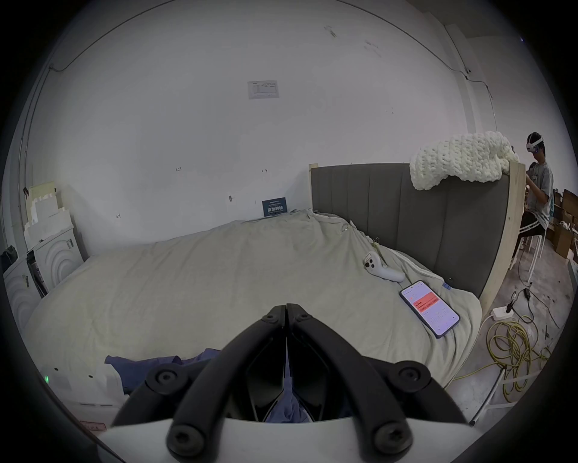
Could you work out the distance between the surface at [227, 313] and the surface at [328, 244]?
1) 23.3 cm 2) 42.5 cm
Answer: 2)
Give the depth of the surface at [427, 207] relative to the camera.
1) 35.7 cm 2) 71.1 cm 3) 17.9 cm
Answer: 1)
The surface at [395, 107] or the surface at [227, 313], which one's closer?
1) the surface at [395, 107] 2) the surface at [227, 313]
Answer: 2)
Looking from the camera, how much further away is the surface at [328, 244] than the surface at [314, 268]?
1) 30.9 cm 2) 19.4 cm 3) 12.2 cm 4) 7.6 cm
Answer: 3)
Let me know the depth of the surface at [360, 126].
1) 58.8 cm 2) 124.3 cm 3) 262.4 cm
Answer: 2)
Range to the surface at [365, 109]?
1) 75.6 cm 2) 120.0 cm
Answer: 2)
